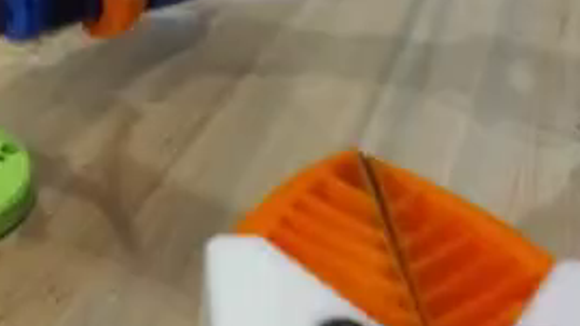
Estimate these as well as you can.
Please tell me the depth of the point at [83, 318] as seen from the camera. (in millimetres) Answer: 351 mm.
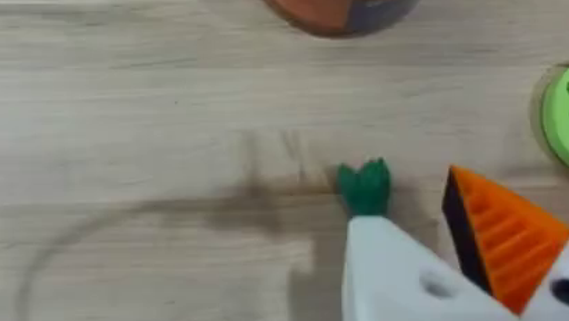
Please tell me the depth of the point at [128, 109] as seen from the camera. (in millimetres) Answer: 353 mm.
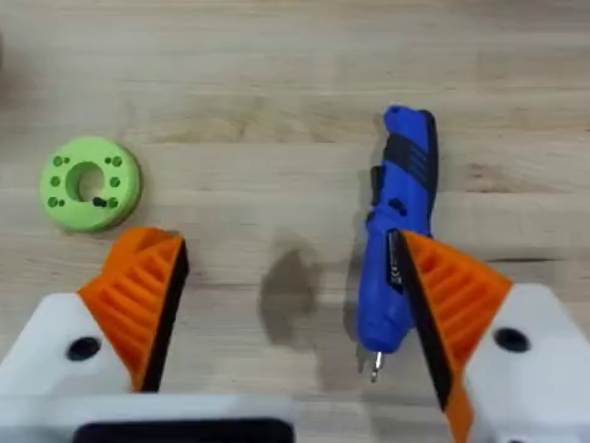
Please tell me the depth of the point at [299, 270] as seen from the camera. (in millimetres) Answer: 400 mm.
